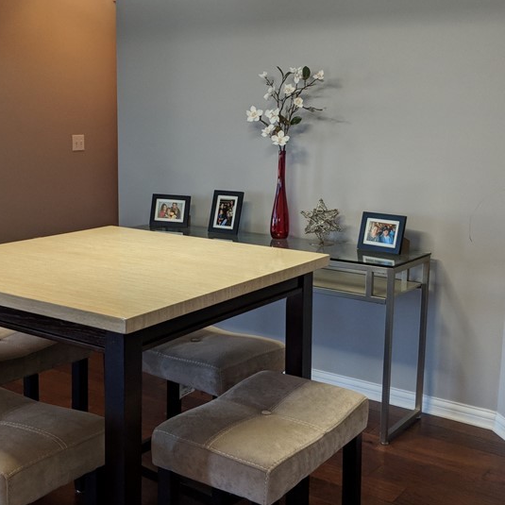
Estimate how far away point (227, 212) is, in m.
3.752
